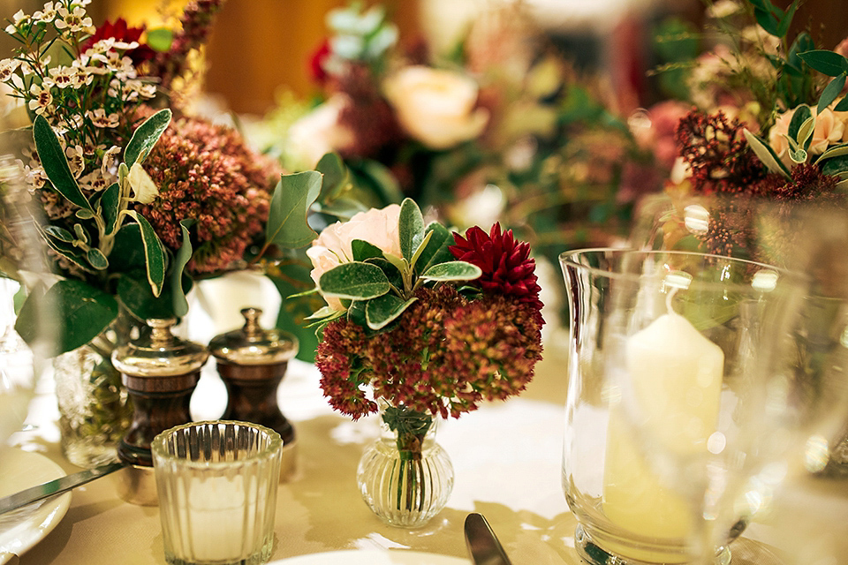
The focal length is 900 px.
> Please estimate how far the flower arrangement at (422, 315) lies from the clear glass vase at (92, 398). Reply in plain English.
Going straight from the flower arrangement at (422, 315) to the clear glass vase at (92, 398) covers 10.7in.
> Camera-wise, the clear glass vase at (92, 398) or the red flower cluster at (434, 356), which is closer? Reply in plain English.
Of the clear glass vase at (92, 398) and the red flower cluster at (434, 356), nearest the camera position is the red flower cluster.
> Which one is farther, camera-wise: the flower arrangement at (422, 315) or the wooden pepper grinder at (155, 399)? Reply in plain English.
As for the flower arrangement at (422, 315) and the wooden pepper grinder at (155, 399), the farther away is the wooden pepper grinder.
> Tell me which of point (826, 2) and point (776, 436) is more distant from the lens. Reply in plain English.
Of point (826, 2) and point (776, 436), the more distant from the viewpoint is point (826, 2).
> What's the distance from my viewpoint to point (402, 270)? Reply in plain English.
From the lens, point (402, 270) is about 19.8in away.
